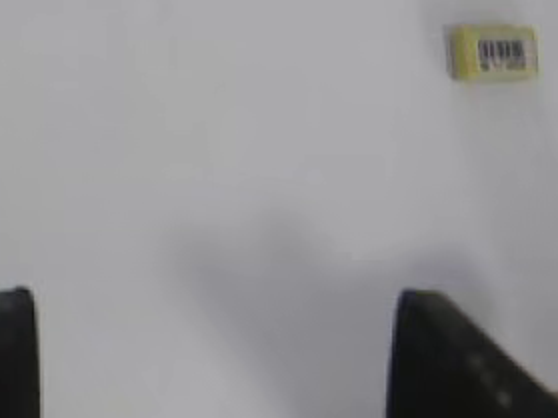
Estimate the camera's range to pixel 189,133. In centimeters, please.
About 36.0 centimeters from the camera.
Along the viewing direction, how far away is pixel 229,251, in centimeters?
Estimated at 36.2 centimeters.
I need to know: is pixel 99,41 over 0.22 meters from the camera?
Yes
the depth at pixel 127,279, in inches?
The camera is 13.7 inches from pixel 127,279.
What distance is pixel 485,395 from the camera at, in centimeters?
Roughly 9.5 centimeters.
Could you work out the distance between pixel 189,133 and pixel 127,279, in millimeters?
58 millimeters
